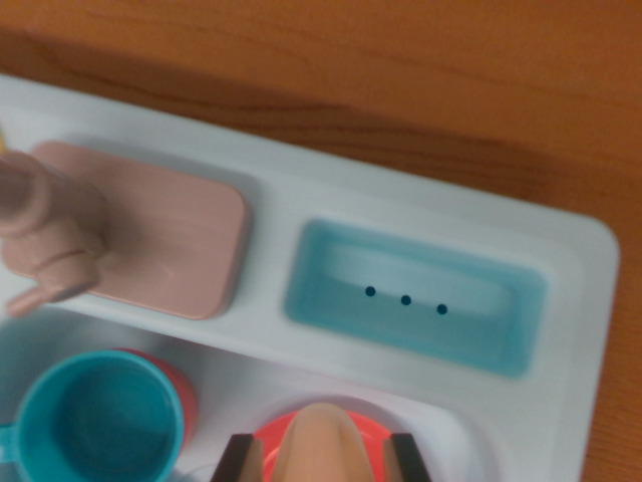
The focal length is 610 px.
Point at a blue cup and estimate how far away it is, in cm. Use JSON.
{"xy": [94, 422], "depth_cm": 26.5}
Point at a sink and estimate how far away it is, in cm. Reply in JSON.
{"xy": [563, 301], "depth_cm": 22.5}
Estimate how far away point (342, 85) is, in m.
0.342
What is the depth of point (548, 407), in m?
0.221
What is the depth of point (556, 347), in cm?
22.3
